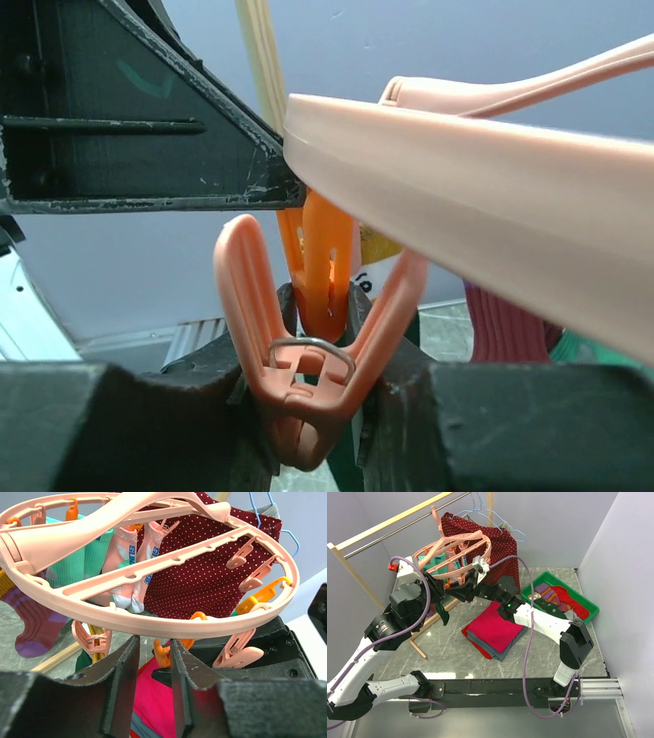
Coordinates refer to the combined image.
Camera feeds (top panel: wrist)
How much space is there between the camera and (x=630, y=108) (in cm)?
57.2

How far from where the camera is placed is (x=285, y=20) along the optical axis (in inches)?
19.05

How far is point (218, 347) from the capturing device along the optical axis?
0.288 feet

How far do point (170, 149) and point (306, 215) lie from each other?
44 millimetres

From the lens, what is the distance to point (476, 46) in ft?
1.695

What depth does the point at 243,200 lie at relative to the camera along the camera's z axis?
0.123 metres

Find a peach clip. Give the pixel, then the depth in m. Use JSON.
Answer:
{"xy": [307, 411], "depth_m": 0.080}

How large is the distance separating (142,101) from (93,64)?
16 millimetres

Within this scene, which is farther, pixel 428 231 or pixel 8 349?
pixel 8 349

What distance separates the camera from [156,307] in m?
0.709

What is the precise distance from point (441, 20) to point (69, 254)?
64.7 centimetres

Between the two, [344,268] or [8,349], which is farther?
[8,349]

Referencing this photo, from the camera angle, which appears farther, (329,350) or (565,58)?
(565,58)

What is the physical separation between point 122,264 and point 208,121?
0.625 metres

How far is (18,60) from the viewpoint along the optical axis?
104 millimetres

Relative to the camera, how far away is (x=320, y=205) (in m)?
0.120

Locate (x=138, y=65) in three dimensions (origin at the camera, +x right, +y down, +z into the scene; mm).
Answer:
(-56, -50, 113)

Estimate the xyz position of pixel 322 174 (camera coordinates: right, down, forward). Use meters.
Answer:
(-0.003, -0.015, 0.086)
